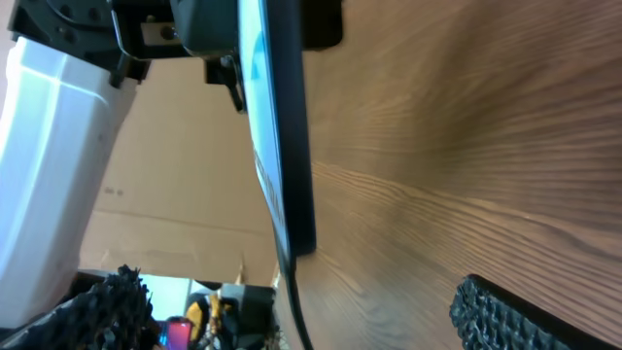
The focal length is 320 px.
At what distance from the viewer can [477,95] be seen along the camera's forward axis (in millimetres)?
313

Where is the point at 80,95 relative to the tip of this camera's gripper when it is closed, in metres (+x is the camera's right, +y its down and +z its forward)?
(-0.138, -0.082, 0.094)

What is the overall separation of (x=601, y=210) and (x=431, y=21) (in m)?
0.31

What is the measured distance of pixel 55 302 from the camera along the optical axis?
221mm

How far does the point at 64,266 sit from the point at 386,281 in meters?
0.34

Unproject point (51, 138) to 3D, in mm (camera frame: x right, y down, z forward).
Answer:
(-156, -21, 189)

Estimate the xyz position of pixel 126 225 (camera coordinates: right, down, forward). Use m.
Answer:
(-0.444, 0.126, 0.765)

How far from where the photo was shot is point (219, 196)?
829 millimetres

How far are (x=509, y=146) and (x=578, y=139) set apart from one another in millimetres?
53

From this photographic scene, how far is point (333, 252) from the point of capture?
22.66 inches

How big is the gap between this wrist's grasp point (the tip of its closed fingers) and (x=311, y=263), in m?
0.60

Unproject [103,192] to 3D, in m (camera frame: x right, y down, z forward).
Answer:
(-0.486, 0.044, 0.742)

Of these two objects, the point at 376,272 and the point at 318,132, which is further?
the point at 318,132

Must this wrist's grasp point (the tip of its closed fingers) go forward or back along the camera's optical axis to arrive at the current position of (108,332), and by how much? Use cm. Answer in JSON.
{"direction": "back", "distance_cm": 1.9}

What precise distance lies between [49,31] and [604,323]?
363mm

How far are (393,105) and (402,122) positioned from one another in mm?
47

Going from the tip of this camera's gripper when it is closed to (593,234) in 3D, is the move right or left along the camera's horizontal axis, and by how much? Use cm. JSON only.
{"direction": "right", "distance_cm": 18.2}

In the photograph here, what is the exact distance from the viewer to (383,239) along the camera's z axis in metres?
0.43

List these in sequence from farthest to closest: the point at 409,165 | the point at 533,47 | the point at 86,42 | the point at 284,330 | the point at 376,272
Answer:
the point at 284,330, the point at 376,272, the point at 409,165, the point at 533,47, the point at 86,42

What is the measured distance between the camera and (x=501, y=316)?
77 mm

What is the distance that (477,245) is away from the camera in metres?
0.28

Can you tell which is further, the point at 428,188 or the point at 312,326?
the point at 312,326

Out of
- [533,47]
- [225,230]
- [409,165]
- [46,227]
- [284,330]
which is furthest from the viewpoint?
[225,230]

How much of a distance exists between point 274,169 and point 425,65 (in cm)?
39.0

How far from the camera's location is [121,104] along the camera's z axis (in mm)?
213

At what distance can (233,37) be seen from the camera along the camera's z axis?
0.419ft

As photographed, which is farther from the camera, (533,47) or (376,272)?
(376,272)
